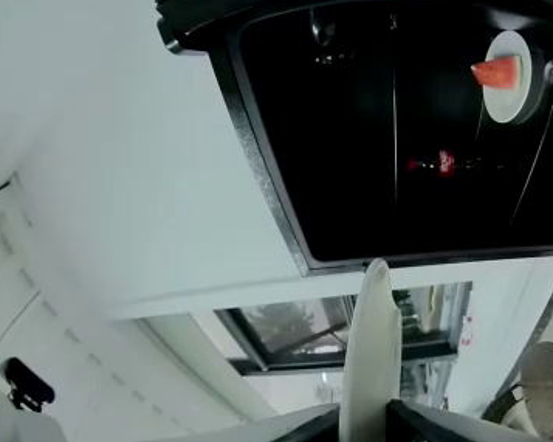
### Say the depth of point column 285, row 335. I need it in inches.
Roughly 58.7 inches from the viewpoint.

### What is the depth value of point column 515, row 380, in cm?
72.1 centimetres.

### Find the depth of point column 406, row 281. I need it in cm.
69.5 centimetres from the camera.

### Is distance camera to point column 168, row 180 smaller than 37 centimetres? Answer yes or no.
No.

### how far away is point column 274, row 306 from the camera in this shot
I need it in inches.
Close to 55.0 inches.

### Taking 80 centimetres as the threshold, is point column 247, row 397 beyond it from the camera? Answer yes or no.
Yes.

